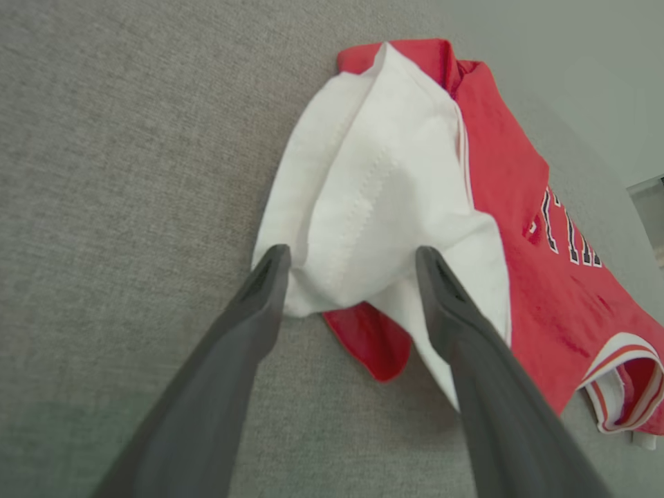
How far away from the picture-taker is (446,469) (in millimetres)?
151

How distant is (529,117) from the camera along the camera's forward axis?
1.076 ft

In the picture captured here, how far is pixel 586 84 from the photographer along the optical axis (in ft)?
2.325

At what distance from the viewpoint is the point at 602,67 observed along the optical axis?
67.1 centimetres

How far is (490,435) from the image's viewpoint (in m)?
0.062

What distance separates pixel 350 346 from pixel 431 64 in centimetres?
15.8

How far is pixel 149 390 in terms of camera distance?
9.9 cm

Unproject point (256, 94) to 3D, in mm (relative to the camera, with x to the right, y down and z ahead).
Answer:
(-32, -65, 141)

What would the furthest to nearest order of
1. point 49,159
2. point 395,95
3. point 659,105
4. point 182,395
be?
point 659,105
point 395,95
point 49,159
point 182,395

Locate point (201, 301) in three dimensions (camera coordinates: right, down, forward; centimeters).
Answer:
(-4.2, 1.7, 11.1)

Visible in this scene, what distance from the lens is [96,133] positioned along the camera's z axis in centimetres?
10.5

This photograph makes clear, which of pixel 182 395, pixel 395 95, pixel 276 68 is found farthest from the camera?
pixel 276 68

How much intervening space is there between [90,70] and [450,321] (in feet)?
0.440

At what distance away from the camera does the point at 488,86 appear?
0.205 m

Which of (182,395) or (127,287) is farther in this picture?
(127,287)

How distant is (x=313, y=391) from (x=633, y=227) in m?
0.550

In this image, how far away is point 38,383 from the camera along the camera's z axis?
86 millimetres

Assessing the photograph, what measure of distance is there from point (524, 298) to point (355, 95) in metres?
0.129

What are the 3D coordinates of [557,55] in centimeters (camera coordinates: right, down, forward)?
(46.5, -40.0, 65.7)

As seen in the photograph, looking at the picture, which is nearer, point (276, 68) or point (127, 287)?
point (127, 287)

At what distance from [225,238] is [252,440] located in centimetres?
6.7

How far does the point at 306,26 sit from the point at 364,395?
18.0 centimetres

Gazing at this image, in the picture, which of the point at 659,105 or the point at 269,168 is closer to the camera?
the point at 269,168
